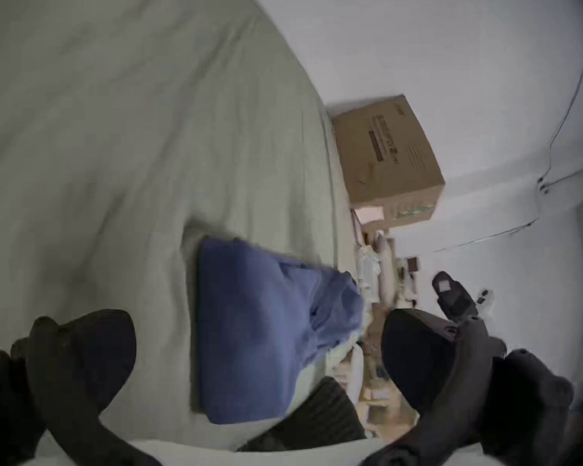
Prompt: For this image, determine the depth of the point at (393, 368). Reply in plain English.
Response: The depth of the point at (393, 368) is 7.6cm.

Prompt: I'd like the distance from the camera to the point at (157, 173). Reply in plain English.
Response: The point at (157, 173) sits 13.1cm from the camera.

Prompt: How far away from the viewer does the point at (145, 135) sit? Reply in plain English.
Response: From where the picture was taken, the point at (145, 135) is about 12.2cm away.

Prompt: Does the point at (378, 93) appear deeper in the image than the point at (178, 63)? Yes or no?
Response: Yes

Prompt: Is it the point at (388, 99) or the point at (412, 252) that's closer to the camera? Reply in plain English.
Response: Of the two, the point at (388, 99) and the point at (412, 252), the one nearest the camera is the point at (388, 99).

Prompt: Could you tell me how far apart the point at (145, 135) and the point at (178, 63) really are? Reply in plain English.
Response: The distance separating the point at (145, 135) and the point at (178, 63) is roughly 10.4cm.

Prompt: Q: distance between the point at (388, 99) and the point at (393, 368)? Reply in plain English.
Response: The estimated distance from the point at (393, 368) to the point at (388, 99) is 142.4cm.

